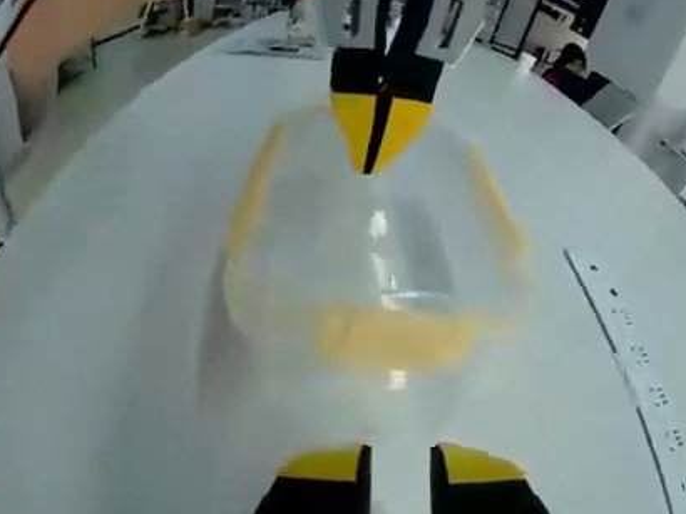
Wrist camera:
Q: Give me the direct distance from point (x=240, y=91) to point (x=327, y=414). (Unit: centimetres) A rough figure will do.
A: 46cm
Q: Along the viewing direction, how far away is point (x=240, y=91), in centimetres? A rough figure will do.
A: 46cm
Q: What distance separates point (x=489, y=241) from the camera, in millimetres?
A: 280mm
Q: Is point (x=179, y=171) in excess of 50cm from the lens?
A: no
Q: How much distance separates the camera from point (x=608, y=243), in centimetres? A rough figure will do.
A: 32cm
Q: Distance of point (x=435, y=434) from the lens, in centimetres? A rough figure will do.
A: 16cm
